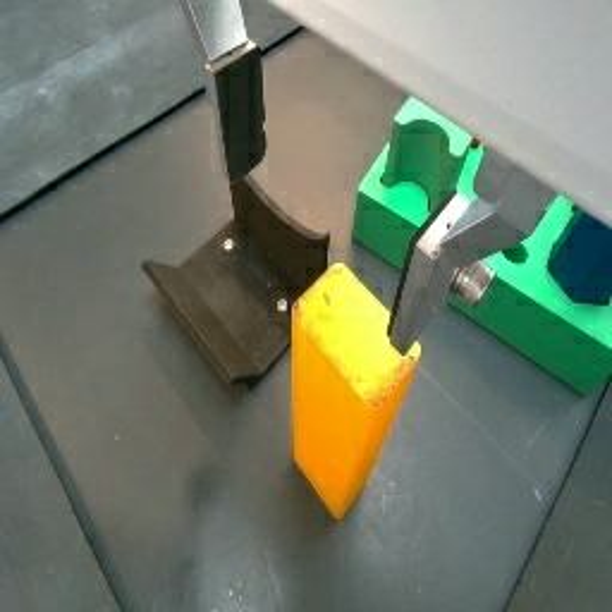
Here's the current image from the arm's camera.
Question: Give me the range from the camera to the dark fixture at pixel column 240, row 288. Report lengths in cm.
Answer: 34.4 centimeters.

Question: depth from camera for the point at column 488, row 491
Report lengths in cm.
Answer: 27.5 centimeters.

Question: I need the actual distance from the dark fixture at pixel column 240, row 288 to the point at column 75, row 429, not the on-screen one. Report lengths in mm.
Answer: 158 millimeters.

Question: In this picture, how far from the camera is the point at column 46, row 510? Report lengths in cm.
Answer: 24.6 centimeters.

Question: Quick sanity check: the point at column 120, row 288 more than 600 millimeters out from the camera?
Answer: No.

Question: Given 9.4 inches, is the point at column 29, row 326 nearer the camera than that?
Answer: No.

